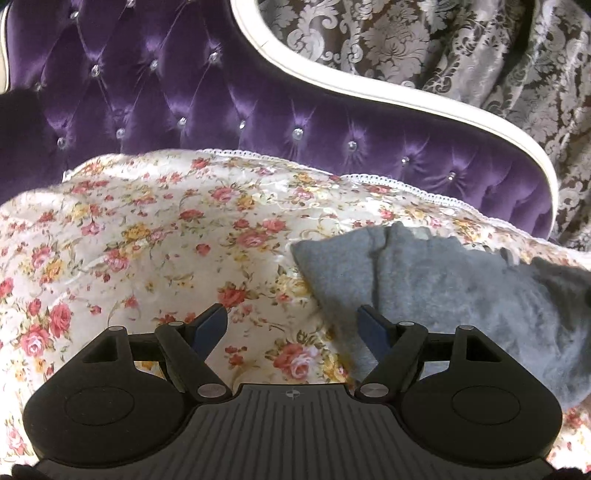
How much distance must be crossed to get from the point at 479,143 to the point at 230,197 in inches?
17.10

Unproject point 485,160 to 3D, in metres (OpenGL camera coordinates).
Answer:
(0.352, 0.156, -0.393)

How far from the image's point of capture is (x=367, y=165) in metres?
0.429

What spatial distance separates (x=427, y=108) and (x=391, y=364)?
462mm

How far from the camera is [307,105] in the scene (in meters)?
0.401

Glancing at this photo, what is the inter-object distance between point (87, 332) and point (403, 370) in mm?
180

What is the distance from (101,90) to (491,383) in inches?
20.14

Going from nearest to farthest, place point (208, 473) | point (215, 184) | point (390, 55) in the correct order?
1. point (208, 473)
2. point (215, 184)
3. point (390, 55)

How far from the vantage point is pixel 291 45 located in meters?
0.380

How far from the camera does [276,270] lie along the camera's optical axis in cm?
22.2

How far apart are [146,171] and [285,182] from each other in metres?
0.182

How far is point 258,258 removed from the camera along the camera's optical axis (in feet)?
0.753

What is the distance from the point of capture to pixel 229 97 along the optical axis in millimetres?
383

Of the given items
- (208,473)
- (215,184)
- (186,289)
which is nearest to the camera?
(208,473)

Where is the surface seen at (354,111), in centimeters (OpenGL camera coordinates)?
(10.1, 21.8, -39.9)

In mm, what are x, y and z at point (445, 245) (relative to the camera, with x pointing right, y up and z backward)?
(182, 1, -290)

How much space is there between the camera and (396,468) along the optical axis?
3.6 cm

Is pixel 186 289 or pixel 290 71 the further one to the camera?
pixel 290 71

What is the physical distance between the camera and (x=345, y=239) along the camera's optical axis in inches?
10.33

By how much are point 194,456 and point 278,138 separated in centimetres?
43.8

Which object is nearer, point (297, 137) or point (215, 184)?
point (215, 184)

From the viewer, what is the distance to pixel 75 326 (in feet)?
0.449

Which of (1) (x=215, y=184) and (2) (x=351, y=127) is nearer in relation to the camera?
(1) (x=215, y=184)
